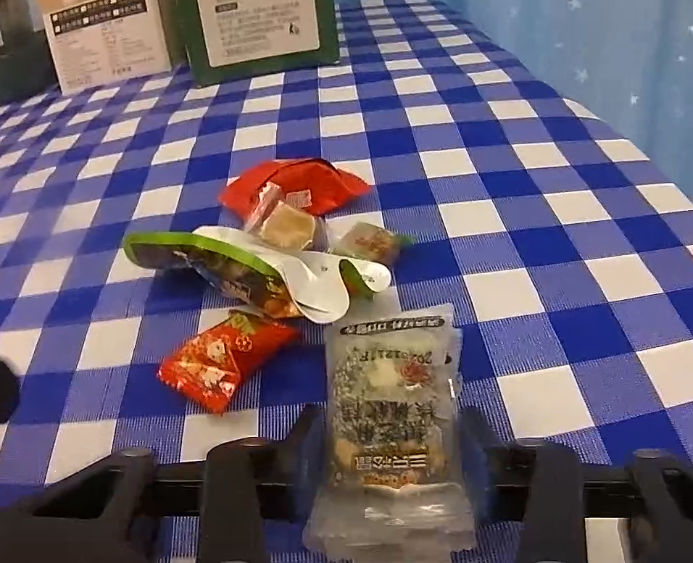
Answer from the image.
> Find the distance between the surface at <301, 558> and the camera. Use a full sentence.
In camera coordinates, the surface at <301, 558> has a depth of 12.8 cm.
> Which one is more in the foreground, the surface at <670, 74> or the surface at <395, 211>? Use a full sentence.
Depth-wise, of the surface at <670, 74> and the surface at <395, 211>, the nearer is the surface at <395, 211>.
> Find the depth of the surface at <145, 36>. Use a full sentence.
The depth of the surface at <145, 36> is 46.3 cm.
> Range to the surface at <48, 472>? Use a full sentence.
Looking through the camera, the surface at <48, 472> is about 16.9 cm away.
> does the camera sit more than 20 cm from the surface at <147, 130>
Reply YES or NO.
YES
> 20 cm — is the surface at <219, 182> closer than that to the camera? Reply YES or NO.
NO
